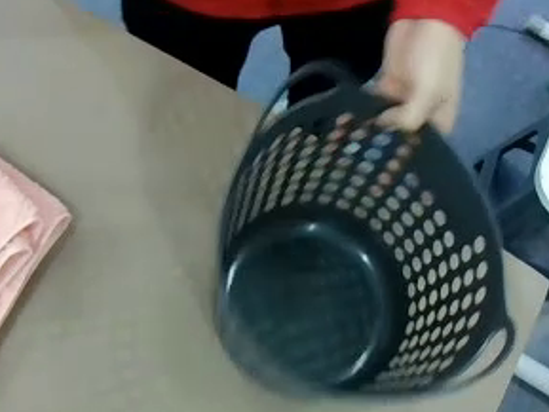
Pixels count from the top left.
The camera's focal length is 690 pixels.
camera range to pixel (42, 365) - 64.8 cm
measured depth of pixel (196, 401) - 65.7 cm
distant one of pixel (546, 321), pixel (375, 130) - pixel (546, 321)
